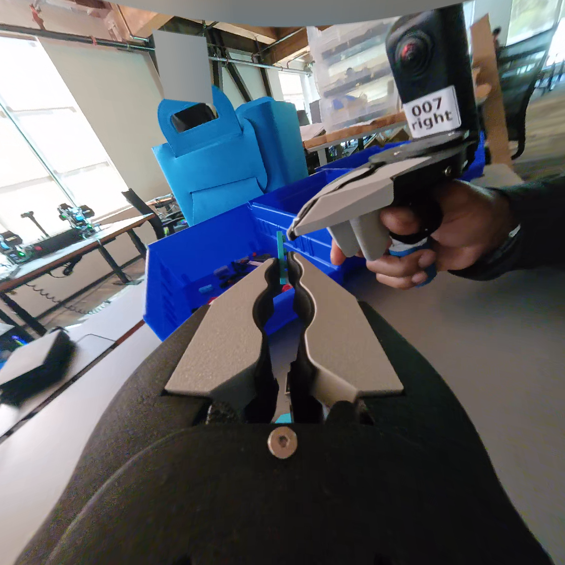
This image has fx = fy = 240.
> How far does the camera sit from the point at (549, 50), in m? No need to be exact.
approximately 1.34 m
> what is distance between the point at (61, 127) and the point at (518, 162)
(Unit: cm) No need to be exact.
approximately 554 cm
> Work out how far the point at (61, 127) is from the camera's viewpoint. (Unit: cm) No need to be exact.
approximately 313 cm
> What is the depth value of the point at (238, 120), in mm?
approximately 485 mm
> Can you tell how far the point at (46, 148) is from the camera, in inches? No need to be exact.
approximately 119 in
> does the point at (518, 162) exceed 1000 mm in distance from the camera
yes
